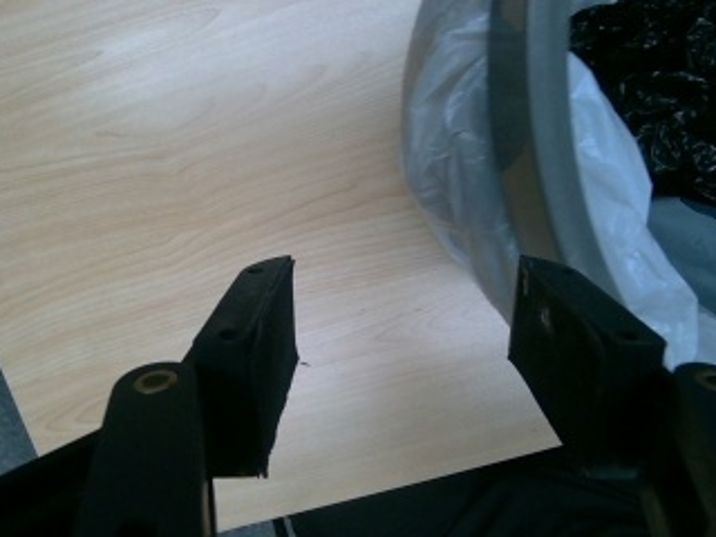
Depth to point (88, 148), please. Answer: 39.1 cm
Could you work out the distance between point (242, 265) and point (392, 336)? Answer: 14.0 cm
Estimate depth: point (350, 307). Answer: 41.2 cm
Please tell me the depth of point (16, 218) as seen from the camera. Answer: 40.1 cm
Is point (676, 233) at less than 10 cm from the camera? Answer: No
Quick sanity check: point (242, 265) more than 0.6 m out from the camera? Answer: No
